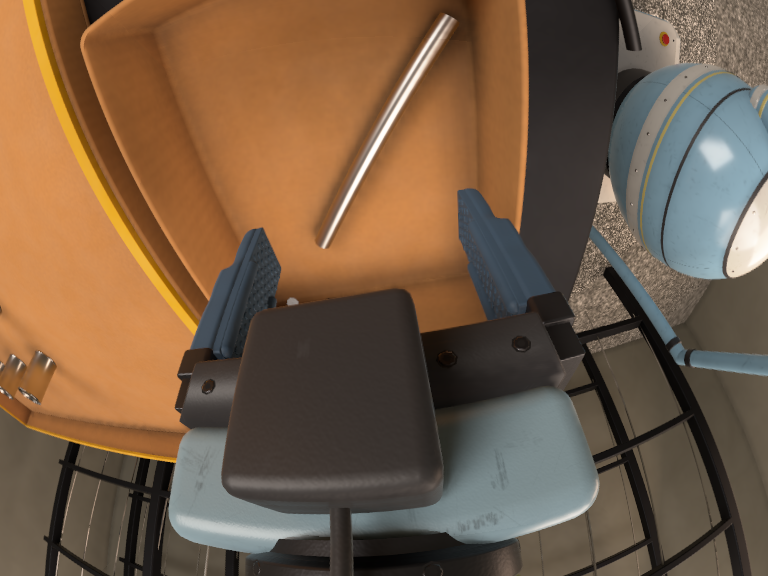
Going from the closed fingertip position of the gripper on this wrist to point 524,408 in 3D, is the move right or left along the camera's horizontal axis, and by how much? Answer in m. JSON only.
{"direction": "right", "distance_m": 0.038}

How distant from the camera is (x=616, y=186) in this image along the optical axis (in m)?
0.589

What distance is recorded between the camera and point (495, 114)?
0.603 ft

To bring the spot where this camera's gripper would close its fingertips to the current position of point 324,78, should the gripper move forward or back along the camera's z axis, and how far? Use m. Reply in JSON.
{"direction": "forward", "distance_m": 0.042}

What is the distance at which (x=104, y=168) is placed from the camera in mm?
174

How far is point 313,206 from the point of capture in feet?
0.899

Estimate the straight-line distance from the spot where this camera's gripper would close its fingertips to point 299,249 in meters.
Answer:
0.167

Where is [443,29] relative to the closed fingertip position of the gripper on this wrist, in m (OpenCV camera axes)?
(0.051, -0.146, 0.009)

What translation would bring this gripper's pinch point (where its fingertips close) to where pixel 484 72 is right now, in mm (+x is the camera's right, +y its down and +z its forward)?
(79, -119, 22)

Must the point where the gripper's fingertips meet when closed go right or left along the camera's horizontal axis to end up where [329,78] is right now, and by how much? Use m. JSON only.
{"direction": "left", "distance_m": 0.029}

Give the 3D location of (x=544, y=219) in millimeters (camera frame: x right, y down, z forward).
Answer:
(170, -72, 305)

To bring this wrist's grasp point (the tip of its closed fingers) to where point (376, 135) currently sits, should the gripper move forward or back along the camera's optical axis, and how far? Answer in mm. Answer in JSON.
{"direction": "forward", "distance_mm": 64}

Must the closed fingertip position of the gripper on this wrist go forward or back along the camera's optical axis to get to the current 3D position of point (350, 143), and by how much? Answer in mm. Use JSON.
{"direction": "forward", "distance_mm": 81}

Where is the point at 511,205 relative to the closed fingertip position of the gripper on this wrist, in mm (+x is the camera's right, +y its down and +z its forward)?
(96, -27, 43)

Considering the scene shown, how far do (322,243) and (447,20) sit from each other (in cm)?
21.1

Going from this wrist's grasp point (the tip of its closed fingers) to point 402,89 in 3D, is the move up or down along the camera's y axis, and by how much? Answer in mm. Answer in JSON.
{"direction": "up", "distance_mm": 111}

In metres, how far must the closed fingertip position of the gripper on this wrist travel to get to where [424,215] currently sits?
0.148

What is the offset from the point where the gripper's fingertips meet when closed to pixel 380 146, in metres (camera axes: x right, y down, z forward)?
(0.008, -0.079, 0.071)
